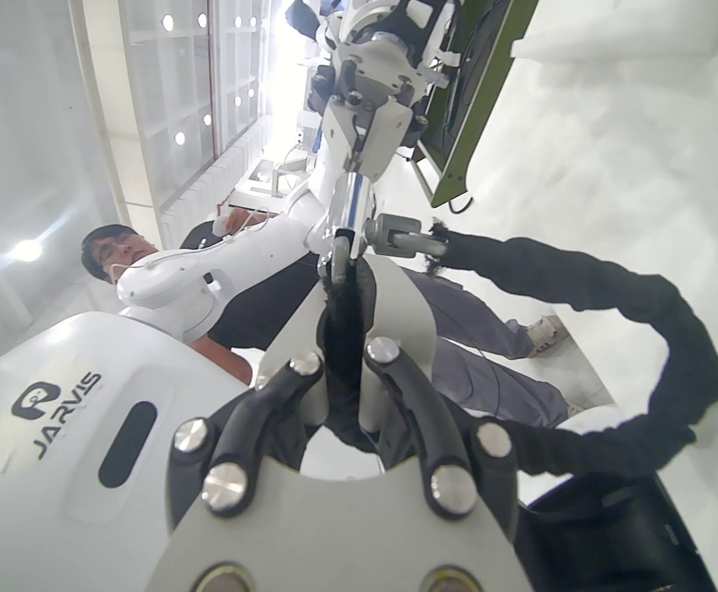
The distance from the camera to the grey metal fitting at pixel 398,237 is 4.8 inches.
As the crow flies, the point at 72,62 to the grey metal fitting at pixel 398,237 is 220.7 inches.
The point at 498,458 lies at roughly 2.7 inches from the camera.
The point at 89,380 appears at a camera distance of 9.3 inches.
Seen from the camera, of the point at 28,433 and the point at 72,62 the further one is the point at 72,62.
